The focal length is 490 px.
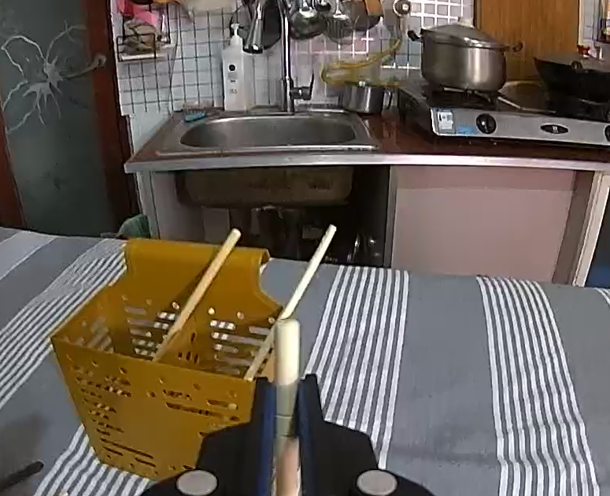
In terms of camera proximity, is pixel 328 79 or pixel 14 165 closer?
pixel 328 79

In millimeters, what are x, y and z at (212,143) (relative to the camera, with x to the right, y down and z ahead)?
(-235, -267, 1202)

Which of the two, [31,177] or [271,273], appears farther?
[31,177]

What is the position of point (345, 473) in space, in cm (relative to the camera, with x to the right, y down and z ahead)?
(0.8, 4.2, 8.4)

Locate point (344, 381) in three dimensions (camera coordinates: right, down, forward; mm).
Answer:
(37, 122, 432)

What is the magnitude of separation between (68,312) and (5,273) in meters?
0.169

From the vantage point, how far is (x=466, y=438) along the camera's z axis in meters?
0.363

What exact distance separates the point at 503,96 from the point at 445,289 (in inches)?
40.09

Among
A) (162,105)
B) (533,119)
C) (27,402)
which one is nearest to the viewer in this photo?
(27,402)

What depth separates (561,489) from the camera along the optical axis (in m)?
0.303

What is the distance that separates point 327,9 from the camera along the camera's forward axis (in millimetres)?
1369

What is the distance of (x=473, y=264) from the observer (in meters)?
1.292

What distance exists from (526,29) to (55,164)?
1.787 meters

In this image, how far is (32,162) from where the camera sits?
5.366ft

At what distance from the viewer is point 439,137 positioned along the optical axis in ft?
3.822

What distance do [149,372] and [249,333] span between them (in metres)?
0.084

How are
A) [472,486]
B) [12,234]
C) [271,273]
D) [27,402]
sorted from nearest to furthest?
1. [472,486]
2. [27,402]
3. [271,273]
4. [12,234]

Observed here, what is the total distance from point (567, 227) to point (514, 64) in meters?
0.627

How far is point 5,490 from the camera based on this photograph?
299 millimetres

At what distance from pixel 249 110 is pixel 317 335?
112.8 centimetres

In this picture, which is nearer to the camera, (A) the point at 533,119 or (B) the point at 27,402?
(B) the point at 27,402

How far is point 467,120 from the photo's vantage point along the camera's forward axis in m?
1.116

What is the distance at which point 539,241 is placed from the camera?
1.278 meters
